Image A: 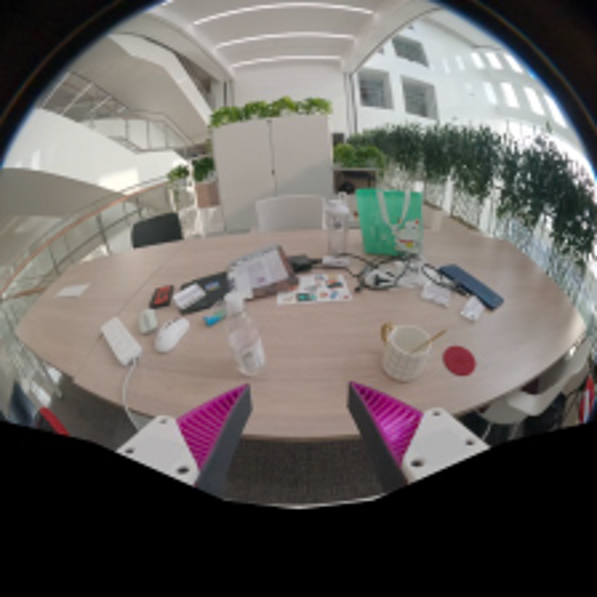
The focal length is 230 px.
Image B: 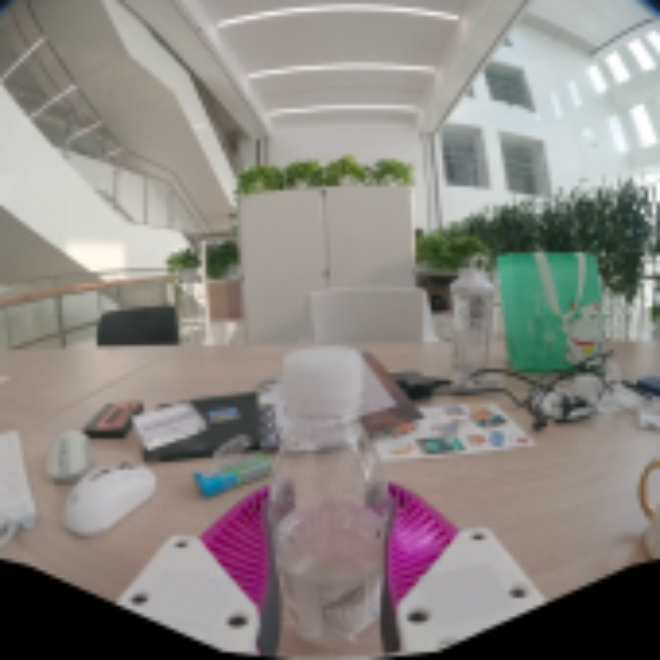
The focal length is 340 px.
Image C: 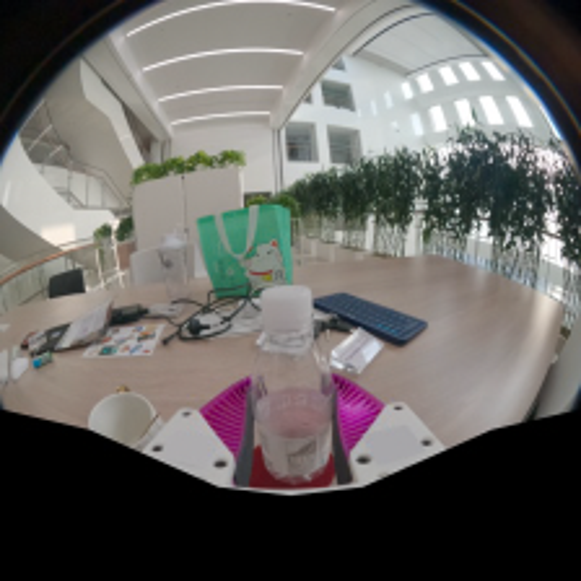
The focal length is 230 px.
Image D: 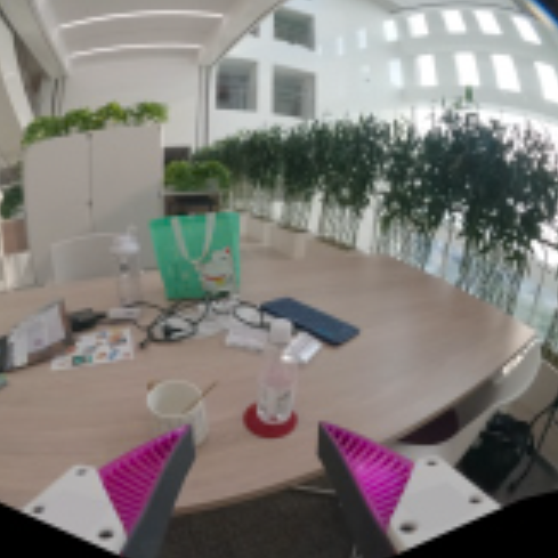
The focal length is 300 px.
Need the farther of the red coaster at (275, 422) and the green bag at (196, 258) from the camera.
green bag
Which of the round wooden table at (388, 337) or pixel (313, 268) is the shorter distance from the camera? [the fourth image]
round wooden table at (388, 337)
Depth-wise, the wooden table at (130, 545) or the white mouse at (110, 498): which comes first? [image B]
wooden table
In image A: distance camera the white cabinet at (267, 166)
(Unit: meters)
2.65
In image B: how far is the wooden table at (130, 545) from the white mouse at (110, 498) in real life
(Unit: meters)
0.06
